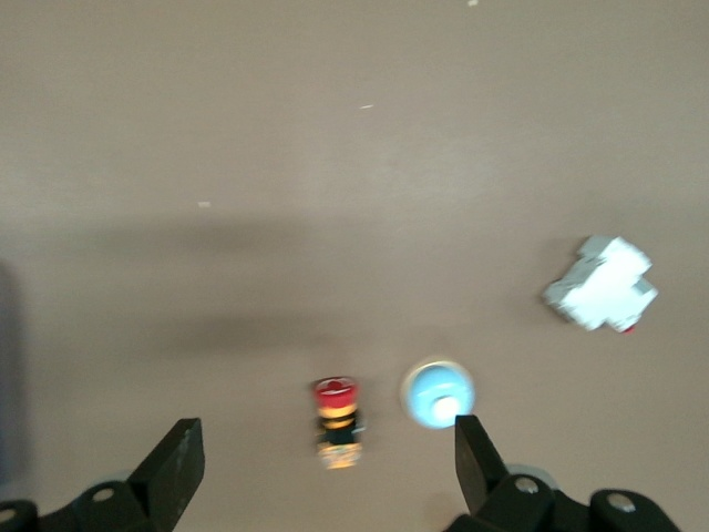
The white block is approximately 7.2 cm in width.
Relative to the camera, the white block sits at a depth of 37.8 cm.
The red-topped button sits 38.8 cm from the camera.
